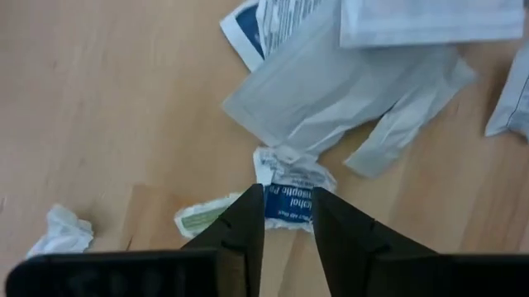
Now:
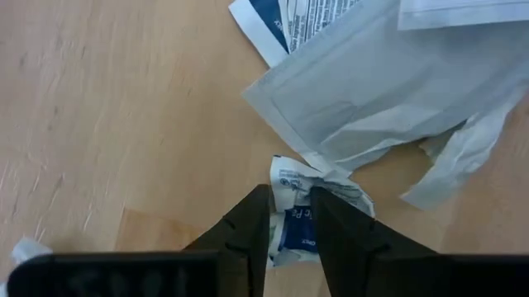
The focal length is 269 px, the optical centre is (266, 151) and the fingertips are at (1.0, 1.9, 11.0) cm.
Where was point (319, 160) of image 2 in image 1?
[289, 151]
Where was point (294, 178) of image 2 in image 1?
[271, 160]
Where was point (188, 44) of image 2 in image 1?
[188, 54]
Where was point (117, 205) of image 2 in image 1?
[128, 182]
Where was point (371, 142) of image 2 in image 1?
[327, 130]
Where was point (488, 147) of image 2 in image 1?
[416, 126]
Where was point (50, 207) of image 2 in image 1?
[75, 182]
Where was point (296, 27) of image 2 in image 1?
[270, 41]
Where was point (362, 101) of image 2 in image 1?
[312, 100]
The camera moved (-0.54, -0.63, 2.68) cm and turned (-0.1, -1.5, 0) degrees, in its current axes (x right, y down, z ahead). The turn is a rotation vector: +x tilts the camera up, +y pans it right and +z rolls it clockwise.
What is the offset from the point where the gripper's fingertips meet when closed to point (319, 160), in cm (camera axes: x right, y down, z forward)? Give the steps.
Same point in image 1: (289, 151)
Lens distortion: small
Without the rotation = (289, 151) rotated by (0.1, 1.5, 0) degrees = (296, 151)
Parallax in x = 296 - 319 = -23 px
Pixels from centre = 296 - 266 = 30 px
Depth = (focal length * move right - pixels from centre * move ahead) / parallax = (269 * (-0.54) - 30 * 2.68) / (-23) = (-145.26 - 80.4) / (-23) = -225.66 / (-23) = 9.8 cm
Right of the camera = (x - centre x) * depth / focal length = (319 - 266) * 9.8 / 269 = 1.9 cm
Down from the camera = (y - centre y) * depth / focal length = (160 - 151) * 9.8 / 269 = 0.3 cm
From the fingertips = (right, down, depth) - fingertips = (1.9, 0.3, 9.8) - (1.0, 1.9, 11.0) = (0.9, -1.6, -1.2) cm
Between the fingers? no
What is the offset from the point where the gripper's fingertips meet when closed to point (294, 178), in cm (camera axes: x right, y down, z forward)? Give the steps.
Same point in image 1: (271, 160)
Lens distortion: small
Without the rotation = (271, 160) rotated by (0.1, 1.5, 0) degrees = (278, 160)
Parallax in y = 160 - 178 = -18 px
Pixels from centre = 160 - 151 = 9 px
Depth = (focal length * move down - pixels from centre * move ahead) / parallax = (269 * (-0.63) - 9 * 2.68) / (-18) = (-169.47 - 24.12) / (-18) = -193.59 / (-18) = 10.8 cm
Right of the camera = (x - centre x) * depth / focal length = (294 - 266) * 10.8 / 269 = 1.1 cm
Down from the camera = (y - centre y) * depth / focal length = (178 - 151) * 10.8 / 269 = 1.1 cm
From the fingertips = (right, down, depth) - fingertips = (1.1, 1.1, 10.8) - (1.0, 1.9, 11.0) = (0.1, -0.8, -0.2) cm
Between the fingers? yes
